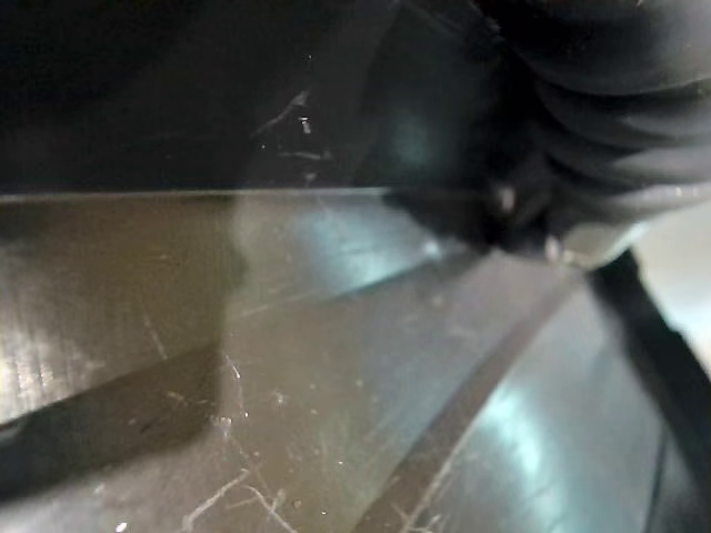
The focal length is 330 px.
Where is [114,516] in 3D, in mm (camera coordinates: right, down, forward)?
(-62, 59, 82)

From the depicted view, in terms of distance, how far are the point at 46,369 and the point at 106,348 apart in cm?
1.3

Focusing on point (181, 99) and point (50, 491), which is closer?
point (50, 491)

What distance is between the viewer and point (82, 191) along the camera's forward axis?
0.106m

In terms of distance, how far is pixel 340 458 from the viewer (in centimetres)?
12.2

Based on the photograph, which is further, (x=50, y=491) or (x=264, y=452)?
(x=264, y=452)

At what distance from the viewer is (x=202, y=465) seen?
0.316 feet

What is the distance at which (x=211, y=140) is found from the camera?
114 millimetres

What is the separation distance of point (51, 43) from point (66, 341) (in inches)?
2.93

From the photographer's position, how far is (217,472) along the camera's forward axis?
0.098 meters

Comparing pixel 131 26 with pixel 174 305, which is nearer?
pixel 131 26

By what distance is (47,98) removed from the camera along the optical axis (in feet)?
0.278

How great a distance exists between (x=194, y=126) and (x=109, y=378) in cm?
8.1

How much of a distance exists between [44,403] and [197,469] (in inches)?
1.64

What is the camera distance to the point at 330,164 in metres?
0.141

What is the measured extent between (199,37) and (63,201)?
2.53 inches

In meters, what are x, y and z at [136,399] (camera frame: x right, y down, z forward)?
(-0.064, 0.034, 0.094)

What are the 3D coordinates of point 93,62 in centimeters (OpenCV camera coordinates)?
(-7.0, -5.6, 8.5)

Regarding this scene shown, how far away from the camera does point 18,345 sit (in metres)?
0.084

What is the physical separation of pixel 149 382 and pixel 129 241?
4.5 centimetres

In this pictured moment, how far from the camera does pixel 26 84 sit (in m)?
0.080
